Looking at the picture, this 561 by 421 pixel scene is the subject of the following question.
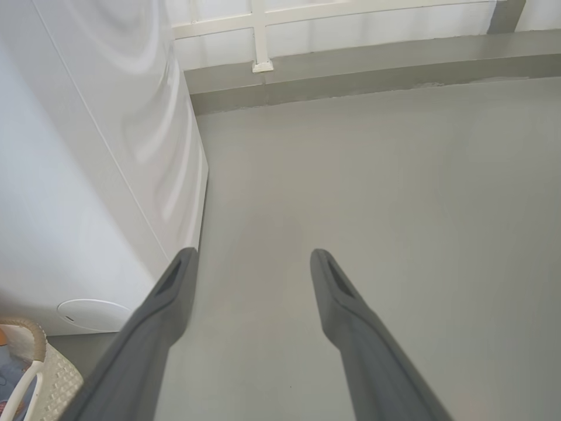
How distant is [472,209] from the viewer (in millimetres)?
546

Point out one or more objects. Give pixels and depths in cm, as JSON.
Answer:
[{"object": "white railing", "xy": [257, 35], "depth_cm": 78.7}]

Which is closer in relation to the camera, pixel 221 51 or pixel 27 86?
pixel 27 86

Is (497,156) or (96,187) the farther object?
(497,156)

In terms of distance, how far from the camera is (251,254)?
0.510 meters

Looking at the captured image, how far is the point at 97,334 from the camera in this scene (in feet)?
1.326

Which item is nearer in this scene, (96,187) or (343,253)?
(96,187)

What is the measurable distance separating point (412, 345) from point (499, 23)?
1065 mm

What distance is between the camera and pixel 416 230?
52.3 centimetres

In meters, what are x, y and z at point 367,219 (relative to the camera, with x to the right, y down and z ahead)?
(0.158, 0.017, 0.544)

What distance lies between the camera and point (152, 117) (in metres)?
0.344

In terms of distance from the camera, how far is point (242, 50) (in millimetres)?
863

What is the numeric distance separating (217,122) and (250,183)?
0.287m

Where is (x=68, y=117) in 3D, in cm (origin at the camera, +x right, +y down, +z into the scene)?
(-15.3, -6.8, 18.8)

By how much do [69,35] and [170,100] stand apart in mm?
233

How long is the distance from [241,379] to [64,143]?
344 millimetres

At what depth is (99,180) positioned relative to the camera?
0.729ft

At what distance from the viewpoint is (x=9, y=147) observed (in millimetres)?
173
